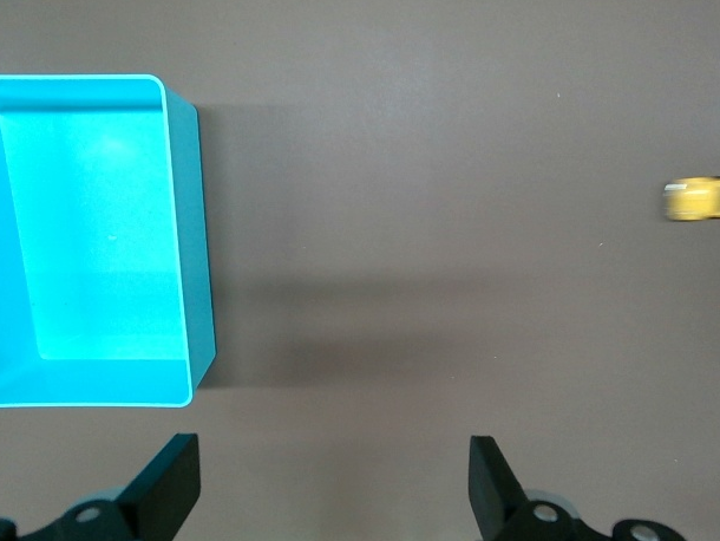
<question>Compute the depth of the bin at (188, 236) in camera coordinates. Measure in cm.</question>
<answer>The estimated depth of the bin at (188, 236) from the camera is 46.8 centimeters.</answer>
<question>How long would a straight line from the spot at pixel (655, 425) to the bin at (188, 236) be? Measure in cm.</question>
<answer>The direct distance between the spot at pixel (655, 425) and the bin at (188, 236) works out to 60.9 centimeters.</answer>
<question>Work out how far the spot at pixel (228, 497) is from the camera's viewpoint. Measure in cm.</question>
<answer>The spot at pixel (228, 497) sits 61.1 centimeters from the camera.</answer>
